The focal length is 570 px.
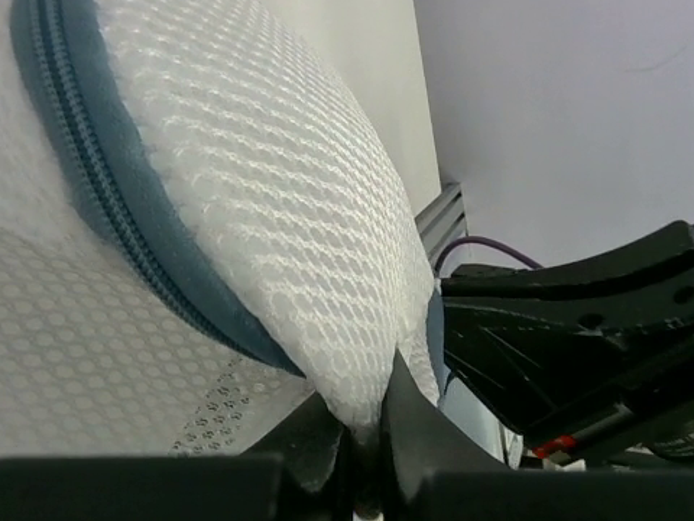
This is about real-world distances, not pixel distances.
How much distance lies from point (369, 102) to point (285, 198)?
1.470ft

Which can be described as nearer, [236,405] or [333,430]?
[333,430]

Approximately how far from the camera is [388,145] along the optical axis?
567mm

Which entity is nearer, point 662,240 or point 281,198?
point 281,198

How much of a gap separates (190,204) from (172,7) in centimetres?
4.2

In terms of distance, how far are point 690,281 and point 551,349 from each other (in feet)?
0.182

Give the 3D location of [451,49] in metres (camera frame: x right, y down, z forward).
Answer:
(0.131, -0.262, 0.712)

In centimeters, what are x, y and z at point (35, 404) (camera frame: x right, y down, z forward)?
(-7.1, 3.3, 12.9)

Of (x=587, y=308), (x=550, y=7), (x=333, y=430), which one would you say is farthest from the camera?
(x=550, y=7)

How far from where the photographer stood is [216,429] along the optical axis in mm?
139

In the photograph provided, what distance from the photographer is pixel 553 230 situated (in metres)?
0.744

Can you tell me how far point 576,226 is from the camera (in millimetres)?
728

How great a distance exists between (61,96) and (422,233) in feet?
1.820

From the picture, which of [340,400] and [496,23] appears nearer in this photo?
[340,400]

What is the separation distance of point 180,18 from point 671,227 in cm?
19.9

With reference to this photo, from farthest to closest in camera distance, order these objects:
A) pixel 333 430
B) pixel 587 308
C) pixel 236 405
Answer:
1. pixel 587 308
2. pixel 236 405
3. pixel 333 430

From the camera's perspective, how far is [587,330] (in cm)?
20.7

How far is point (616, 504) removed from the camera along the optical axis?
0.031m

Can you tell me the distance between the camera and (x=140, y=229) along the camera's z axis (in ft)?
0.305

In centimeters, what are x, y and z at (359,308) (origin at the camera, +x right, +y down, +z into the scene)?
(0.2, 0.9, 10.9)

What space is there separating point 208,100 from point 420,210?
1.797ft

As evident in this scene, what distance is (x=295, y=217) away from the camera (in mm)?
104

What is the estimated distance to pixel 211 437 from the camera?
13.9 centimetres
